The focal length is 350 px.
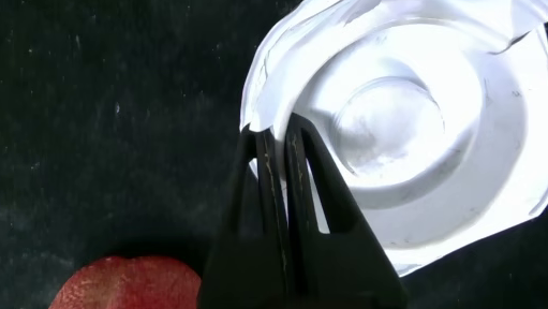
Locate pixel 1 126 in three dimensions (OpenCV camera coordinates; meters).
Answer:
(-0.111, -0.011, 0.131)

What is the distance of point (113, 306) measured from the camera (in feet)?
0.39

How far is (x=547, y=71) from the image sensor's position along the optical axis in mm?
117

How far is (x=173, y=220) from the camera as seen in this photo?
0.15 metres

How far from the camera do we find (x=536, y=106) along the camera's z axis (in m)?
0.12

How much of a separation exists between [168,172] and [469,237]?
0.12 m

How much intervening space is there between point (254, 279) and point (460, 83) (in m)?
0.10

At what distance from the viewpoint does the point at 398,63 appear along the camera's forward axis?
0.393 ft

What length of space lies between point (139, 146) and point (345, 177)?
8.3 centimetres

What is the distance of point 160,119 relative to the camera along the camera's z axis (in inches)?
5.31

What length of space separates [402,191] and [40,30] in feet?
0.48

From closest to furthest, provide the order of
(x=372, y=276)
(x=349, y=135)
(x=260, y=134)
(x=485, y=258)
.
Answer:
(x=372, y=276) < (x=260, y=134) < (x=349, y=135) < (x=485, y=258)

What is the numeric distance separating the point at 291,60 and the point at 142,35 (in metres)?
0.06

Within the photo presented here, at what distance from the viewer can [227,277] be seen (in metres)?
0.07

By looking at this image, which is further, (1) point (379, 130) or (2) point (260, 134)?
(1) point (379, 130)

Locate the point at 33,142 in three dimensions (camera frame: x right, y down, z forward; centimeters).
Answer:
(-9.9, -0.5, 13.5)

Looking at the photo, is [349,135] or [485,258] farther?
[485,258]

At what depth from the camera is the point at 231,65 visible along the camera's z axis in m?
0.13

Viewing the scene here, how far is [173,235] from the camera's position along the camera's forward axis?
158 millimetres

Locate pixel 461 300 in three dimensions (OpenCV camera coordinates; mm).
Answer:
(93, 73, 183)

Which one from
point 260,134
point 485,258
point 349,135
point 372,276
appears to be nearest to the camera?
point 372,276

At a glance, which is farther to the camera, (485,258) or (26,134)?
(485,258)

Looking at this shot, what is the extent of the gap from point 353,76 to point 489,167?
0.06 m
